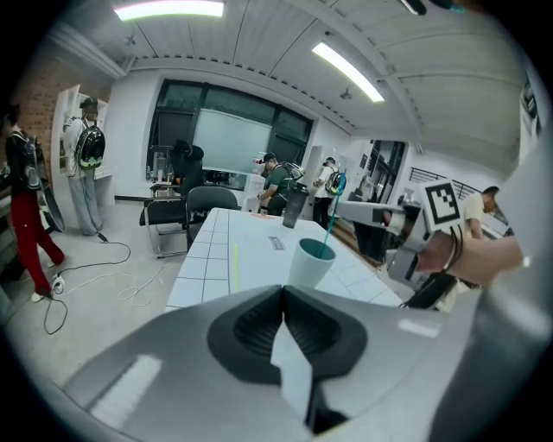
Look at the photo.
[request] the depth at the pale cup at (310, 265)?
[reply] About 8.7 in from the camera.
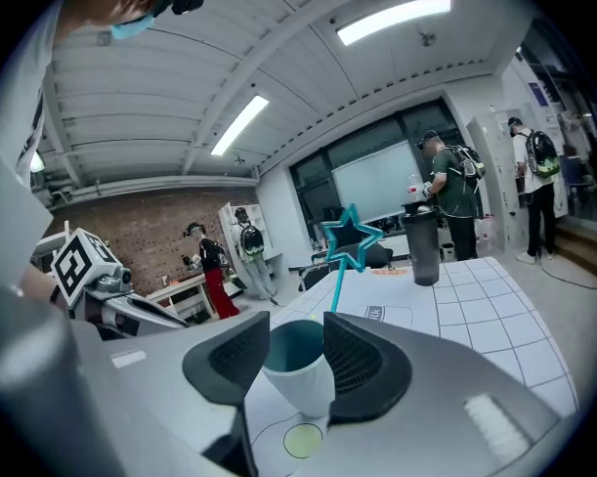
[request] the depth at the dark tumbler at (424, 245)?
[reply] About 11.7 in from the camera.
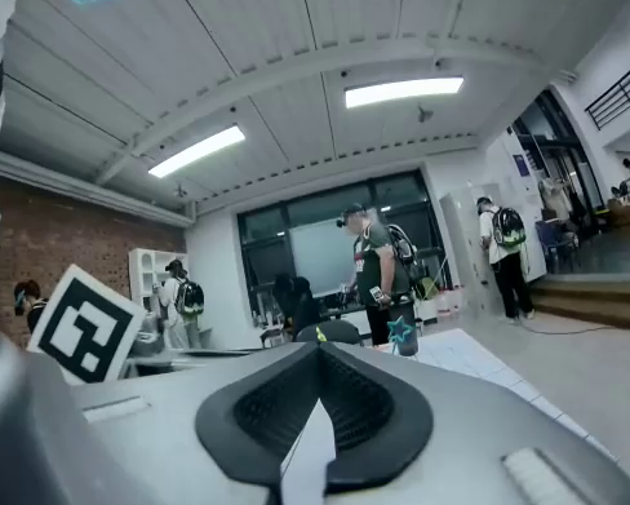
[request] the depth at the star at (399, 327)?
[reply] About 23.3 in from the camera.
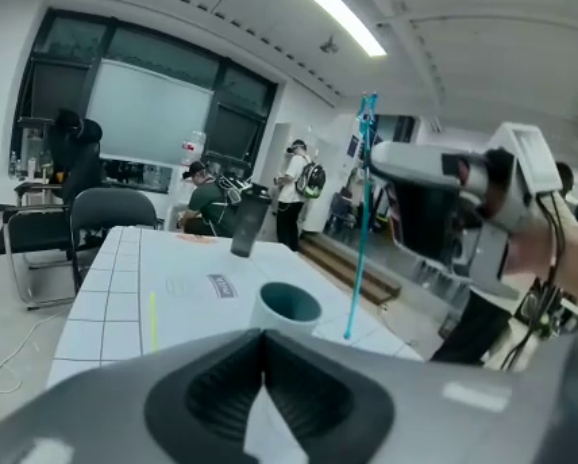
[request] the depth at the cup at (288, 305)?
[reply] About 10.6 in from the camera.
